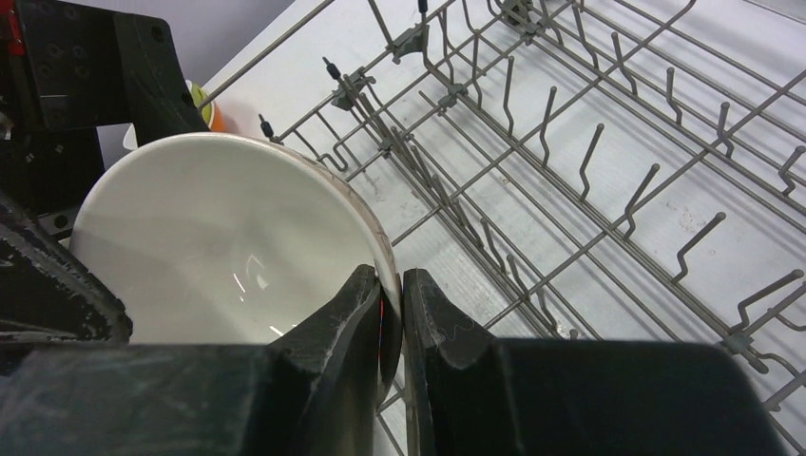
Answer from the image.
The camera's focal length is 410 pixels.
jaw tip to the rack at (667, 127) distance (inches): 13.5
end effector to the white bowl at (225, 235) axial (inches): 0.8
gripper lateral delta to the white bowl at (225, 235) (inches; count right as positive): -2.6
